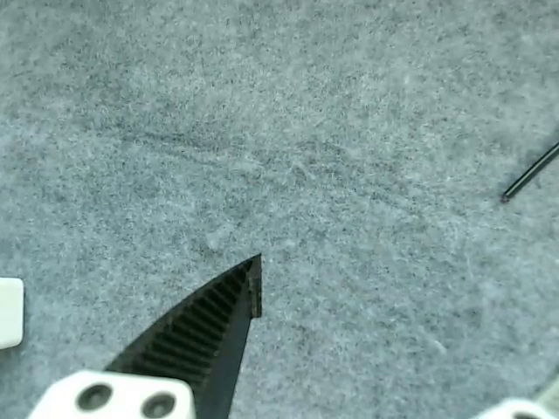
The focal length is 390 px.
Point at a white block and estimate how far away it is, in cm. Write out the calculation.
Position in the image: (10, 309)
Endpoints: (12, 278), (12, 346)
Apparent size = 346 - 278 = 68 px
Actual size ≈ 2.9 cm
Depth = focal length · actual size / apparent size = 390 · 2.9 / 68 = 16.6 cm
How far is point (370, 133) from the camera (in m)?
0.171
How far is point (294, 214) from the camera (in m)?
0.169
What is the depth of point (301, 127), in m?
0.174
